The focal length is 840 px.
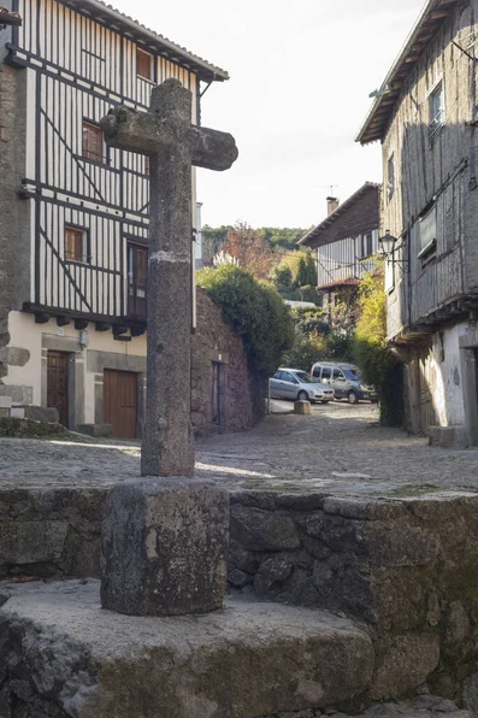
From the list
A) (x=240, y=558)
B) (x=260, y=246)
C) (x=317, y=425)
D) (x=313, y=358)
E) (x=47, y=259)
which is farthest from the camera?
(x=260, y=246)

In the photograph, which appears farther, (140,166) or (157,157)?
(140,166)

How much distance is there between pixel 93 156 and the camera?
58.3ft

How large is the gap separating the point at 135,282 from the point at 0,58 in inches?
208

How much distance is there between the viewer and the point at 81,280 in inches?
675

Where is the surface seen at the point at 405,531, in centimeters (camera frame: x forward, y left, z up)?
(369, -73, -76)

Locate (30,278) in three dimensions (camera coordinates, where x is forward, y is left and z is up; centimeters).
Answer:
(1608, 399, 153)

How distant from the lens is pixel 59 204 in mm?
16794

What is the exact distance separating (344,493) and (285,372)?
26.1 meters

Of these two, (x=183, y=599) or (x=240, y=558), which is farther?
(x=240, y=558)

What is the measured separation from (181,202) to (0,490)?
1674 millimetres

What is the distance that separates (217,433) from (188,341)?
16777 mm

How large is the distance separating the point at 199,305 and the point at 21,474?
14.0 meters

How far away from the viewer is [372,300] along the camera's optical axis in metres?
21.4

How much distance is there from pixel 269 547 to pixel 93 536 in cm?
97

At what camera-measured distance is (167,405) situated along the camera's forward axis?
3.69 m

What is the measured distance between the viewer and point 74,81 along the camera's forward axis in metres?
17.2

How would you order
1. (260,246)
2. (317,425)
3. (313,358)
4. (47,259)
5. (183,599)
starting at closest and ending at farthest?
1. (183,599)
2. (47,259)
3. (317,425)
4. (313,358)
5. (260,246)

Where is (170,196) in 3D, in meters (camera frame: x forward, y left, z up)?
(3.89, 0.32, 0.75)

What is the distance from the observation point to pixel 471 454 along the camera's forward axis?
12.7m

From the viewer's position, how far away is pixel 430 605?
3743mm

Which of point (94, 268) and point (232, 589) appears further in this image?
point (94, 268)

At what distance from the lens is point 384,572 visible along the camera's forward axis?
11.8 ft
